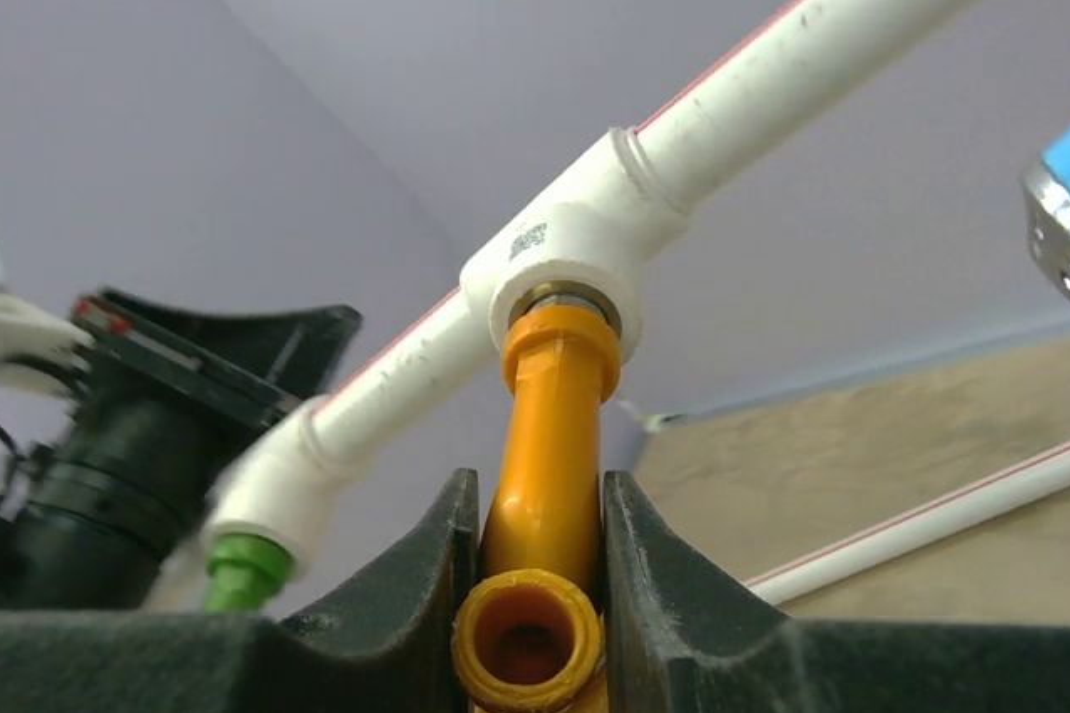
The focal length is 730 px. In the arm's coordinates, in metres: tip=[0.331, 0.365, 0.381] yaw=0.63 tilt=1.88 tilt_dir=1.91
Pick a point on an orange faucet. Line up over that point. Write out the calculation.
Orange faucet: at (547, 435)
Going straight down, the gripper lands: below the picture
Gap right in the picture ≈ 0.012 m
Gap up in the picture ≈ -0.010 m (measured in the arm's xy plane; from this camera angle, the point appears above the landing spot)
Picture right, in the arm's axes = (cos(yaw), sin(yaw)) = (cos(0.63), sin(0.63)) = (0.808, 0.589)
Picture up, in the arm's axes = (-sin(yaw), cos(yaw)) = (-0.589, 0.808)
Move = gap right · picture right + gap up · picture up = 0.012 · (0.808, 0.589) + (-0.010) · (-0.589, 0.808) = (0.016, -0.001) m
New position = tip + move = (0.331, 0.365) + (0.016, -0.001) = (0.347, 0.364) m
Length of the move = √(0.016² + (-0.001)²) = 0.016 m
Lined up to begin with (within 0.02 m)? 0.016 < 0.02, so yes
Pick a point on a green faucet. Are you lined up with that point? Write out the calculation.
Green faucet: at (244, 571)
Going straight down, the gripper lands: below the picture
Gap right in the picture ≈ -0.121 m
Gap up in the picture ≈ 0.058 m
Picture right, in the arm's axes = (cos(yaw), sin(yaw)) = (cos(0.63), sin(0.63)) = (0.808, 0.589)
Picture up, in the arm's axes = (-sin(yaw), cos(yaw)) = (-0.589, 0.808)
Move = gap right · picture right + gap up · picture up = -0.121 · (0.808, 0.589) + 0.058 · (-0.589, 0.808) = (-0.132, -0.024) m
New position = tip + move = (0.331, 0.365) + (-0.132, -0.024) = (0.199, 0.341) m
Length of the move = √((-0.132)² + (-0.024)²) = 0.134 m
Lined up (within 0.02 m)? 0.134 ≥ 0.02, so no
